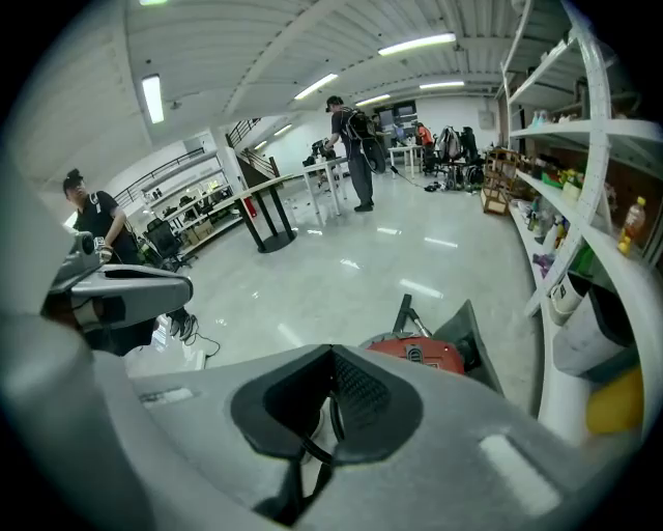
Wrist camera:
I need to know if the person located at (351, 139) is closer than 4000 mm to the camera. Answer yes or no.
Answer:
Yes
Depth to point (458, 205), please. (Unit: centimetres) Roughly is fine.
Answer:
173 cm
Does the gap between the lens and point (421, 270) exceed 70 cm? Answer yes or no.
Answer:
Yes
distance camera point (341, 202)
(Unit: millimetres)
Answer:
2737 mm
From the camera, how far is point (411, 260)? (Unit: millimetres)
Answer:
1150 mm
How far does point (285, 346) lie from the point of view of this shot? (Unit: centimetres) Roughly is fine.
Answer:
84 cm
